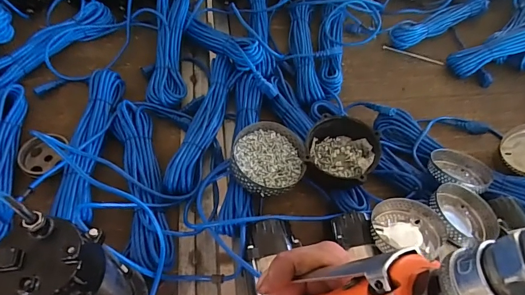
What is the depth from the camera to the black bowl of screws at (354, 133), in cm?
65.1
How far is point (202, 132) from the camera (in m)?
0.702
